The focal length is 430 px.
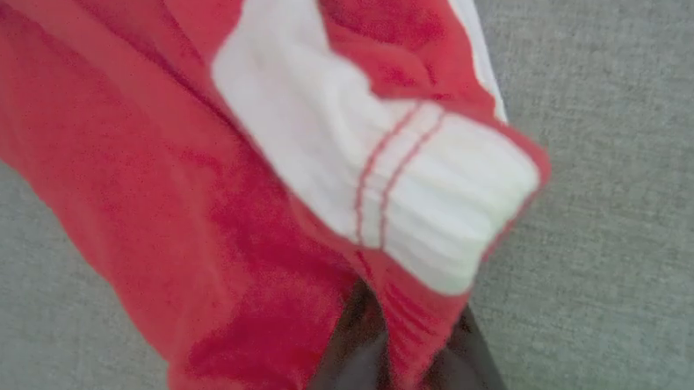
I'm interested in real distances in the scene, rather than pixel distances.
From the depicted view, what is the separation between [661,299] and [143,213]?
5.62 inches

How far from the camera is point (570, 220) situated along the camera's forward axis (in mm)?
98

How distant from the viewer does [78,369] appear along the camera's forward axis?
0.152 meters

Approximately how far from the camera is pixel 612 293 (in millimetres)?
92

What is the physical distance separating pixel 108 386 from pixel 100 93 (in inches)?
3.81

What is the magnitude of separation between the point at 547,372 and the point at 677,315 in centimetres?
3.1

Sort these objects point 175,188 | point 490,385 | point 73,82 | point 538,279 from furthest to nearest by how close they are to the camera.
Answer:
point 73,82 > point 175,188 > point 538,279 > point 490,385

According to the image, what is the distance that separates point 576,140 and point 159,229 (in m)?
0.119

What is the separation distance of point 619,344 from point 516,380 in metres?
0.025

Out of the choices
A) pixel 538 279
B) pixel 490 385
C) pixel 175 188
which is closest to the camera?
pixel 490 385

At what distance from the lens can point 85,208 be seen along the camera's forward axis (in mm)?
147

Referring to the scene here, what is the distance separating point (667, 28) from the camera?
3.77 inches

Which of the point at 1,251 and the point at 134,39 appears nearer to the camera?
the point at 134,39

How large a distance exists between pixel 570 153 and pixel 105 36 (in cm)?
13.8

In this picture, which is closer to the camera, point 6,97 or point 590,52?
point 590,52

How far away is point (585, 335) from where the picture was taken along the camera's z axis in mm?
93

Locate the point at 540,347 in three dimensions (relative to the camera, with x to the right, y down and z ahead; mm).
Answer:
(46, 36, 97)

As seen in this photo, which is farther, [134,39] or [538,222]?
[134,39]

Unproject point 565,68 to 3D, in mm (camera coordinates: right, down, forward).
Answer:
(53, -31, 103)

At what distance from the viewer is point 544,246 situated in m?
0.099

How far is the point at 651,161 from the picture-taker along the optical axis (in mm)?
93

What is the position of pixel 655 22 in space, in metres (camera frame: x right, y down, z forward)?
(0.073, -0.041, 0.097)

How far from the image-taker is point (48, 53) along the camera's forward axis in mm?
163
